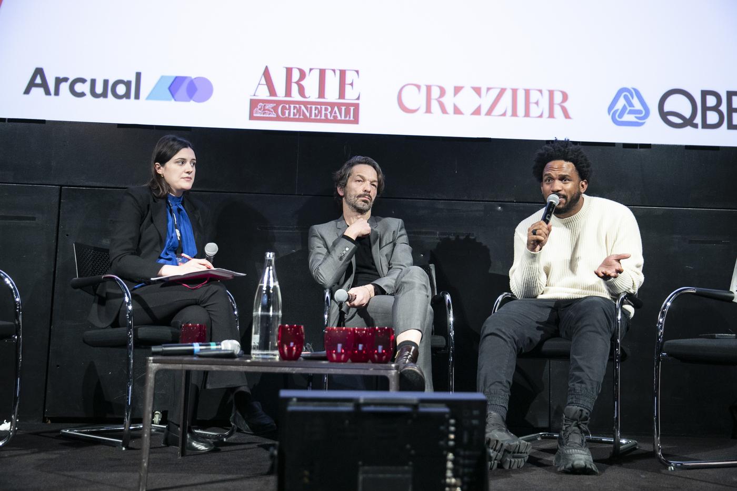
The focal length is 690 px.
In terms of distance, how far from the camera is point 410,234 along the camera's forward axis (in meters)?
3.45

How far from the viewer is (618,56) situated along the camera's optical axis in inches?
137

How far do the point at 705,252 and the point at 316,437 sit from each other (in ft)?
9.65

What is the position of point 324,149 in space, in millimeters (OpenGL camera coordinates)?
(-221, 483, -3465)

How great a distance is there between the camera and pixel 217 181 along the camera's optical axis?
344cm

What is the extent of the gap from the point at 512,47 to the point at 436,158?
0.68m

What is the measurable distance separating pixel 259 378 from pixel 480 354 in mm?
1266

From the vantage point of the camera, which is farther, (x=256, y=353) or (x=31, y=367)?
(x=31, y=367)

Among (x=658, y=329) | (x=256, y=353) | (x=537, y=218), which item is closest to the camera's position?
(x=256, y=353)

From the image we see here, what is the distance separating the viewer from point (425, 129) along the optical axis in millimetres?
3461

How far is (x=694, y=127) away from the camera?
137 inches

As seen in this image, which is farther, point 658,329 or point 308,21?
point 308,21

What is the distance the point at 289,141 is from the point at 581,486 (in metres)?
2.13

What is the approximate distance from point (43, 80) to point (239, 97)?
95 cm

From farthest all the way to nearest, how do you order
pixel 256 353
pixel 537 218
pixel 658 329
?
pixel 537 218 > pixel 658 329 > pixel 256 353

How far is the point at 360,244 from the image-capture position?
3.22 m

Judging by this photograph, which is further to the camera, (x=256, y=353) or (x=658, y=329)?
(x=658, y=329)

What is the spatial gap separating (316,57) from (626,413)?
2.32 m

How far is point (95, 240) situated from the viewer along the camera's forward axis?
334 centimetres

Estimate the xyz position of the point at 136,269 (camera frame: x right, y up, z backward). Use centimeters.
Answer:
(-93, -10, -277)

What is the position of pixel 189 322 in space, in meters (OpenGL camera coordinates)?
(-0.70, -0.30, -2.70)

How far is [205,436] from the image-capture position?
2902 millimetres

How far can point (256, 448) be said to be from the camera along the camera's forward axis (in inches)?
104
